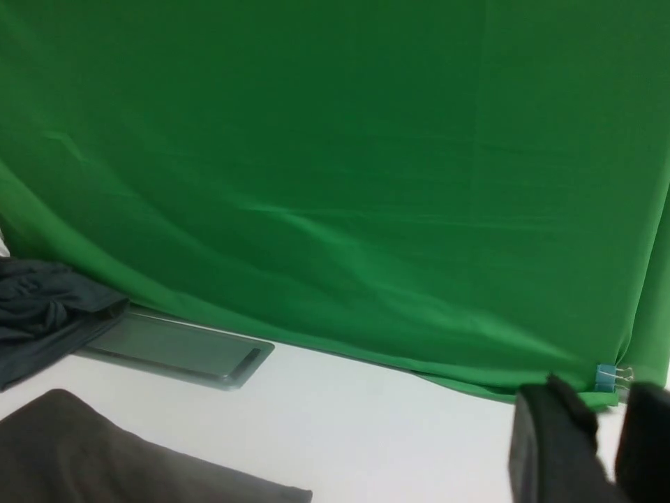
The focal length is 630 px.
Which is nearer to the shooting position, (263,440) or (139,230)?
(263,440)

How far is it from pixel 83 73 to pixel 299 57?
24.7 cm

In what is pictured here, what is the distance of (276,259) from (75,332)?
235mm

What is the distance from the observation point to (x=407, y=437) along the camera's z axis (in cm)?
61.2

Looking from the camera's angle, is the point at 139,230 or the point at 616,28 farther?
the point at 139,230

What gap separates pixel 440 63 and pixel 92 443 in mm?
454

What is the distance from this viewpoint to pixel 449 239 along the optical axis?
67.6 cm

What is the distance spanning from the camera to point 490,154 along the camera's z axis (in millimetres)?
626

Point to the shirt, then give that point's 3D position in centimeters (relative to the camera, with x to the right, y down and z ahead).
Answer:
[72,454], at (-20.3, 15.7, 49.4)

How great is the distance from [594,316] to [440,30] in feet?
1.094

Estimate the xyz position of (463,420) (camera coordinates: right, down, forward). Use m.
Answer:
(0.131, 0.173, 0.647)

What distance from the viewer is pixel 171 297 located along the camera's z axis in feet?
2.564

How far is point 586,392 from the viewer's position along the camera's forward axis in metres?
0.692

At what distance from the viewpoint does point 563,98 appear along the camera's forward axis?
0.585 m

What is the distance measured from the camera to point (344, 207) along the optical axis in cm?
69.0

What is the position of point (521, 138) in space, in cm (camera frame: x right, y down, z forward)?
(18.0, -10.9, 61.1)

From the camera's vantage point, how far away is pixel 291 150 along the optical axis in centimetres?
67.8
